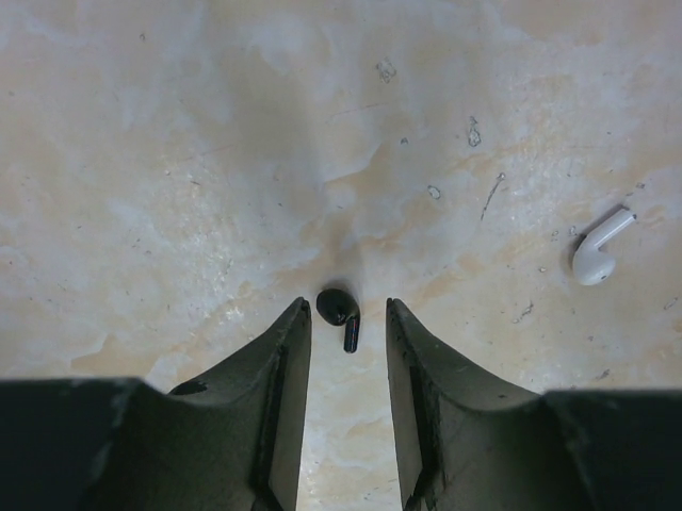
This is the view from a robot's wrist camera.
sensor-to-pixel column 575, row 44 distance (inches): 5.4
greater camera distance (pixel column 363, row 257, pixel column 638, row 413): pixel column 363, row 257
viewer distance to pixel column 506, row 32 (inches): 5.4
sensor-to-pixel column 67, row 176 distance (inches): 6.3
